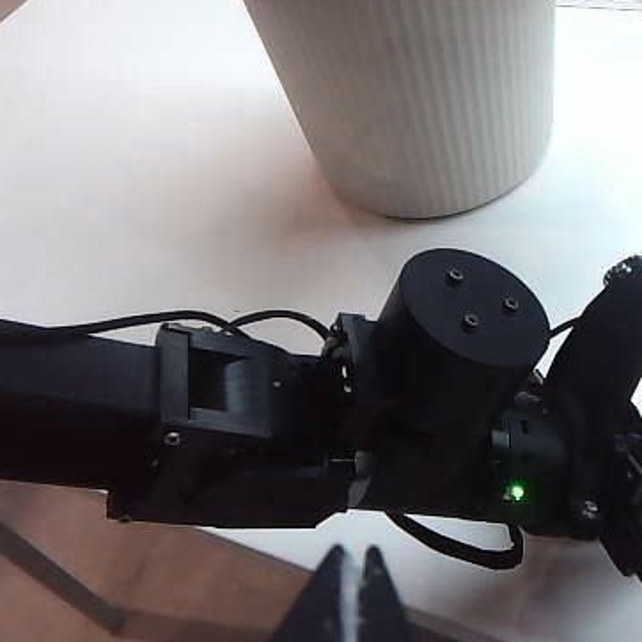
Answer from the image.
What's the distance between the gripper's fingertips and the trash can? The Euclidean distance from the gripper fingertips to the trash can is 40.3 centimetres.
